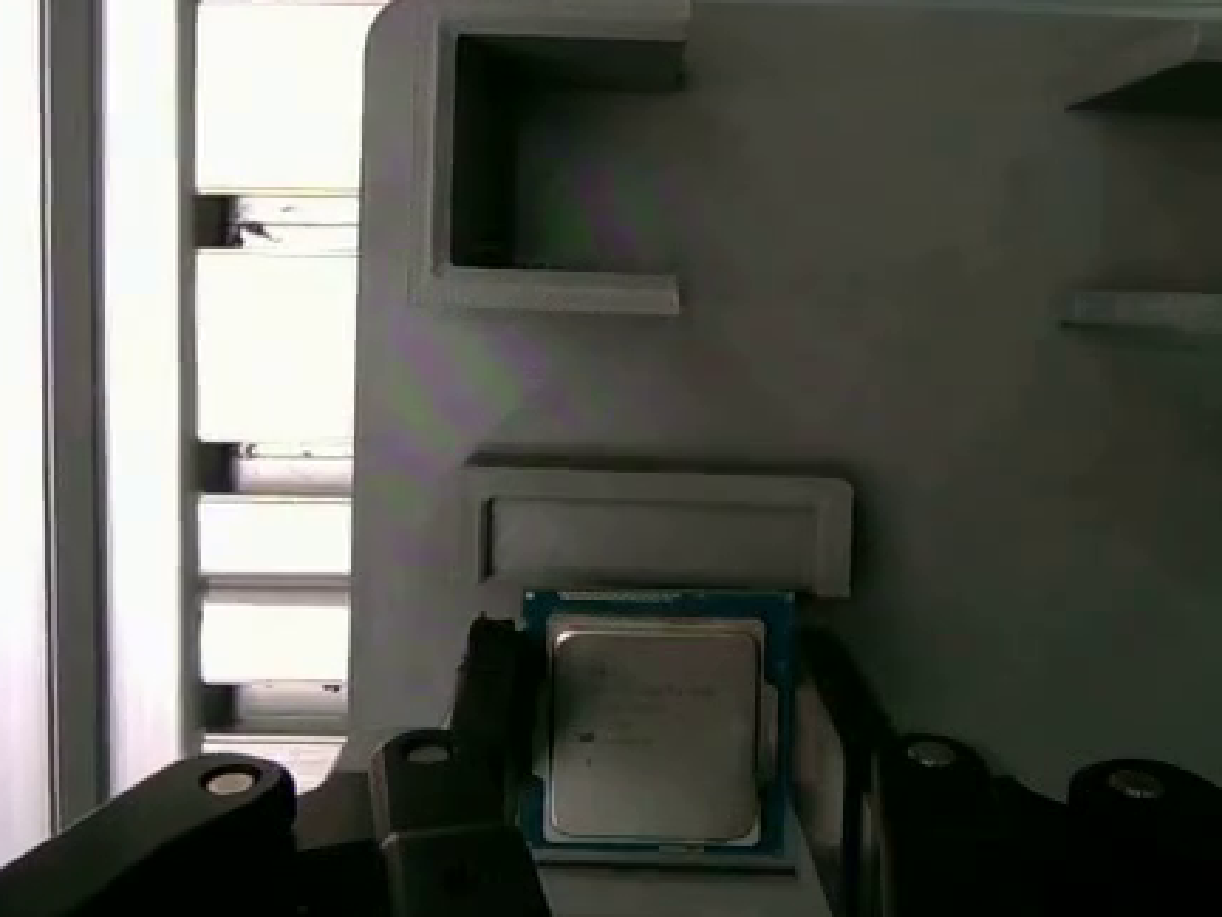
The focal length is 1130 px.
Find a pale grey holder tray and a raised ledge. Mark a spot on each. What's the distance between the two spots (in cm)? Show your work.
Pale grey holder tray: at (982, 437), depth ≈ 17.4 cm
Raised ledge: at (657, 527), depth ≈ 16.6 cm
Difference in the image plane ≈ 5.2 cm
Depth difference = 17.4 - 16.6 = 0.8 cm
Straight-line distance = sqrt(difference in the image plane^2 + depth difference^2) = sqrt(5.2^2 + 0.8^2) = 5.3 cm
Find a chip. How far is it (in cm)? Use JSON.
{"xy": [657, 734], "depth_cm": 15.5}
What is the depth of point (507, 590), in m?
0.166
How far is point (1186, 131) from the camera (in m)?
0.172
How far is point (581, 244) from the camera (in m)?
0.173
